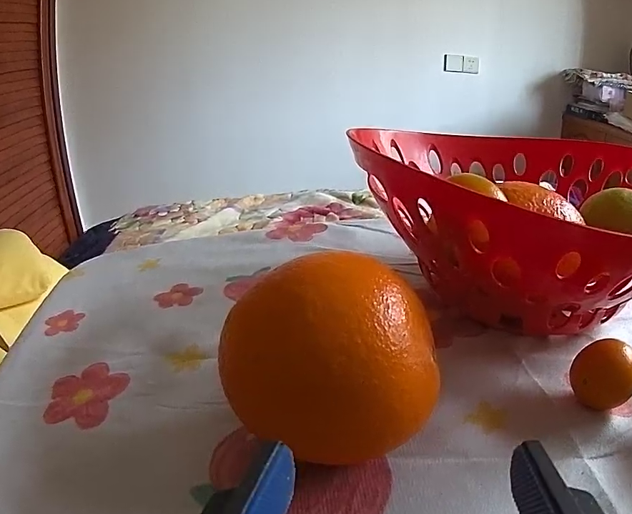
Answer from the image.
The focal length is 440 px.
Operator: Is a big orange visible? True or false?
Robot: true
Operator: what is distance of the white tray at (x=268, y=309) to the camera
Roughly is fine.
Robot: I can't tell, because I don't see any white tray.
